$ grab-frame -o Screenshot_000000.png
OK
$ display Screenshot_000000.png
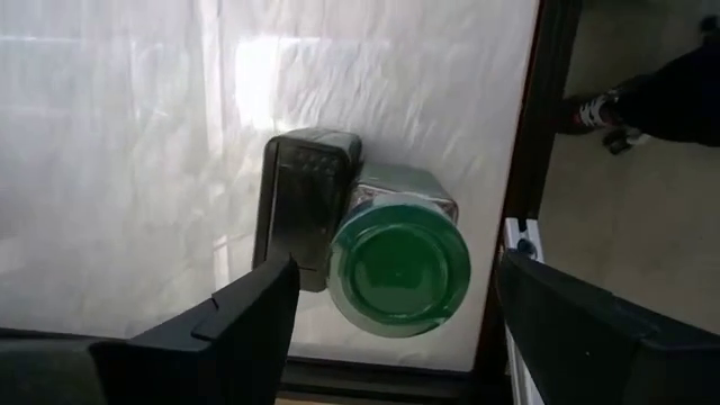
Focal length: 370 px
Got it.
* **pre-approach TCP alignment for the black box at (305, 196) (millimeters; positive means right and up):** -32, 12
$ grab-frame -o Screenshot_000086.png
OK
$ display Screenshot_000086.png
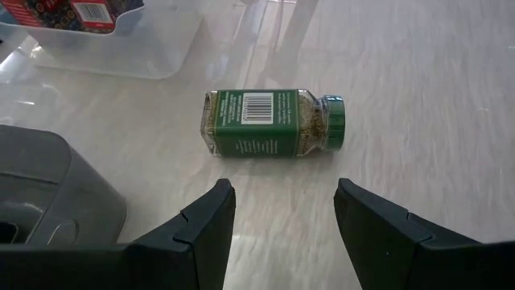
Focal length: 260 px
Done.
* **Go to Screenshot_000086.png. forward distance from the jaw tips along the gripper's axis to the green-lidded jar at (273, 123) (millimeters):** 88
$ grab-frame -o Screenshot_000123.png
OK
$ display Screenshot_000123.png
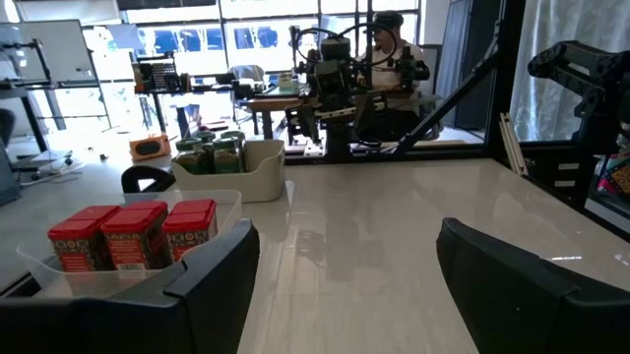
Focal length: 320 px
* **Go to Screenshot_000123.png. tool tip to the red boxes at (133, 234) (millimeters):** 274
